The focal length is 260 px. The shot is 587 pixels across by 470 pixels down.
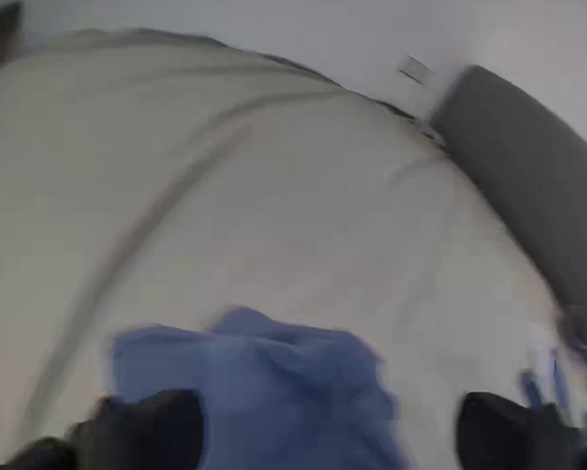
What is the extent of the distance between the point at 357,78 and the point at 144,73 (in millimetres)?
951

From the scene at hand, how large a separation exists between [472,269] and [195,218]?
1.826ft

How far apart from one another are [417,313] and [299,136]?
0.435 metres

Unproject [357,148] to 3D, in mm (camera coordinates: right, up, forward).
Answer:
(160, 229, 661)

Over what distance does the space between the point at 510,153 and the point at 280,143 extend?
0.973 metres

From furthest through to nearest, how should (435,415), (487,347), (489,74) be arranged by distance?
1. (489,74)
2. (487,347)
3. (435,415)

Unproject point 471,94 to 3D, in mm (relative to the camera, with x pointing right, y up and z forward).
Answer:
(855, 755, 1027)

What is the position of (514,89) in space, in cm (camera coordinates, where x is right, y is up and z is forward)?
(96.5, 73.3, 81.8)

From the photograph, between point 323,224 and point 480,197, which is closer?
point 323,224

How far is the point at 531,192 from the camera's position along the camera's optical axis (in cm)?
72.0

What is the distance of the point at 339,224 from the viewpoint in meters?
0.405

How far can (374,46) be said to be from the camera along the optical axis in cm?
100.3

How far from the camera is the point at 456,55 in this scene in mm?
1008

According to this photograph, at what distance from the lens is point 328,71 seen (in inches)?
42.95

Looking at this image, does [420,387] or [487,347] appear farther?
[487,347]

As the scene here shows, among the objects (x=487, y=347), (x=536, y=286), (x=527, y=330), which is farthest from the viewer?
(x=536, y=286)

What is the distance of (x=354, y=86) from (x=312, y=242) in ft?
3.688

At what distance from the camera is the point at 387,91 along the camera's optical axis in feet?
3.876

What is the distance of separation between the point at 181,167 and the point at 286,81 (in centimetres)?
69.8

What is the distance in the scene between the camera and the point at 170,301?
9.08 inches

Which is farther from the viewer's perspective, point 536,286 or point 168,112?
point 536,286

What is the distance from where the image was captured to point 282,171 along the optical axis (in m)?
0.444

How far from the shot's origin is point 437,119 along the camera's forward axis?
122.9cm
